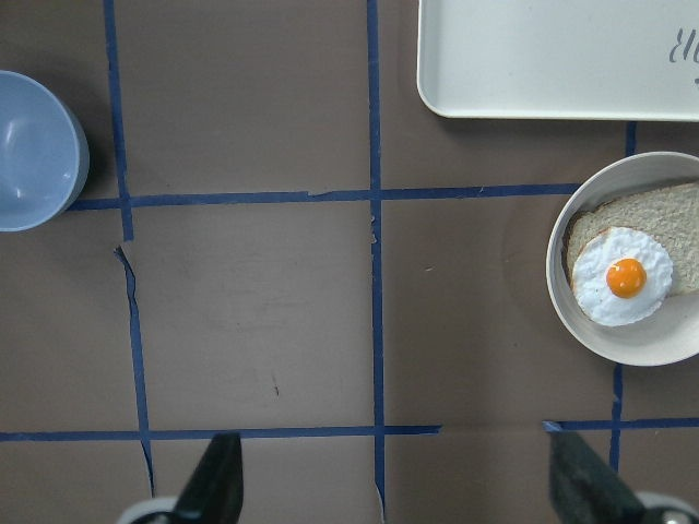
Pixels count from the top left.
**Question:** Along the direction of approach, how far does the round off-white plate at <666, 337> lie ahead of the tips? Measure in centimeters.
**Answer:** Approx. 33 centimeters.

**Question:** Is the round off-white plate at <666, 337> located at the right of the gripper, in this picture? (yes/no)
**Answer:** Yes.

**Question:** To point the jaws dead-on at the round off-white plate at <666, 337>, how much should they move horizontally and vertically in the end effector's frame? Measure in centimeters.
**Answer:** Right by 29 centimeters and down by 5 centimeters.

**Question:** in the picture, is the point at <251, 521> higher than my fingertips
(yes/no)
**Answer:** No.

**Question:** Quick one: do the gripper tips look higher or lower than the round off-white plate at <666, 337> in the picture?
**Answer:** Lower.

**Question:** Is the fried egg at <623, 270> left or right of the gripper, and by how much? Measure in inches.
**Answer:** Right by 9 inches.

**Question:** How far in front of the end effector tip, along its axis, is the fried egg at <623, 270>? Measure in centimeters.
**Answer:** Approx. 30 centimeters.

